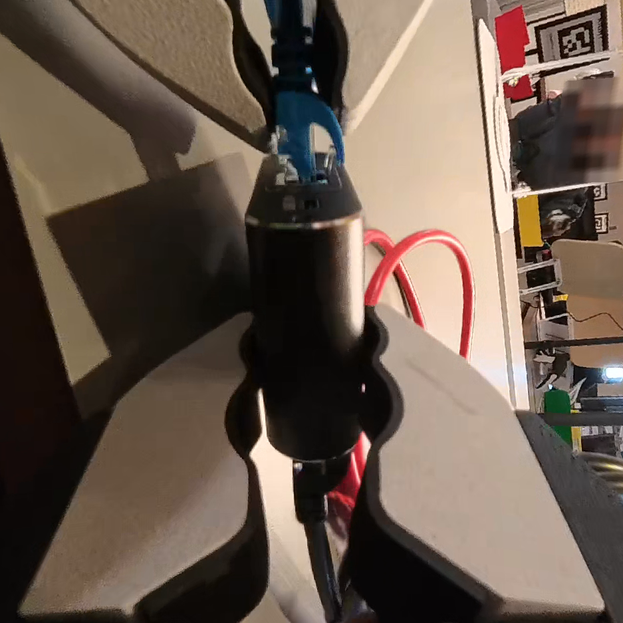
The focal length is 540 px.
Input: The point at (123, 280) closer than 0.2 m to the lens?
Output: yes
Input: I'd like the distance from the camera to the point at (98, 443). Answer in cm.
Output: 8.6 cm.
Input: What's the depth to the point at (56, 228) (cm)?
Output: Roughly 10.5 cm.
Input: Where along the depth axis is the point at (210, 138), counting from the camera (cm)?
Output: Estimated at 15.3 cm.
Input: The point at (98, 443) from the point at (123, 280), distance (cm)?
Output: Roughly 4.3 cm in a straight line.
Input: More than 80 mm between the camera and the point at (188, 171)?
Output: yes
